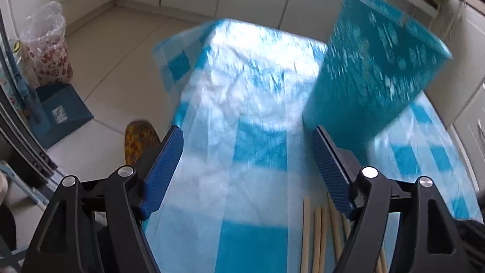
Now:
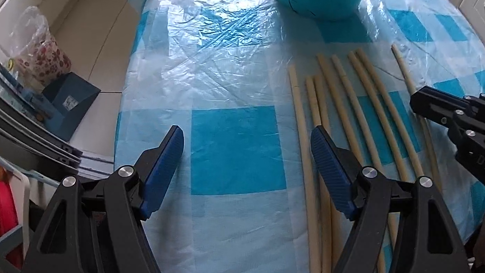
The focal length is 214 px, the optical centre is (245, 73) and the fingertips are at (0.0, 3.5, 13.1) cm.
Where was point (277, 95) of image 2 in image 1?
[291, 219]
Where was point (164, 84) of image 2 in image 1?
[200, 191]
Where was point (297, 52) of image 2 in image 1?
[312, 184]
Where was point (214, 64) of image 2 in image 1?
[245, 182]
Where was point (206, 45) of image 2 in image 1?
[239, 160]
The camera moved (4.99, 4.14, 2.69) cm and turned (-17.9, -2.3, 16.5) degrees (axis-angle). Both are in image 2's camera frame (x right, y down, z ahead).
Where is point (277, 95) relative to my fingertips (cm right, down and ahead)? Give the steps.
Same point in image 1: (291, 219)
Lens distortion: too large to triangulate
Estimated depth ≈ 14.6 cm
Right of the camera = (x − centre x) × depth / focal length = (277 − 245) × 14.6 / 214 = 2.2 cm
Down from the camera = (y − centre y) × depth / focal length = (95 − 73) × 14.6 / 214 = 1.5 cm
From the fingertips = (right, down, depth) − fingertips = (2.2, 1.5, 14.6) − (0.0, 3.5, 13.1) = (2.2, -2.0, 1.5) cm
Between the fingers? no
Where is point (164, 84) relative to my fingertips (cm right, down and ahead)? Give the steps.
Same point in image 1: (200, 191)
Lens distortion: significant, but it mostly cancels in the depth
Corrected for the turn = (200, 191) rotated by (17.9, 2.3, -16.5) degrees = (236, 120)
Shift in x = 236 − 164 = 72 px
Pixels from centre = 236 − 245 = -9 px
Depth = (focal length × move right − pixels from centre × move ahead) / shift = (214 × 4.99 − (-9) × 2.69) / 72 = (1067.86 − (-24.21)) / 72 = 1092.07 / 72 = 15.2 cm
Right of the camera ≈ -6.1 cm
Down from the camera ≈ 0.8 cm
From the fingertips = (right, down, depth) − fingertips = (-6.1, 0.8, 15.2) − (0.0, 3.5, 13.1) = (-6.1, -2.7, 2.1) cm
Between the fingers? no
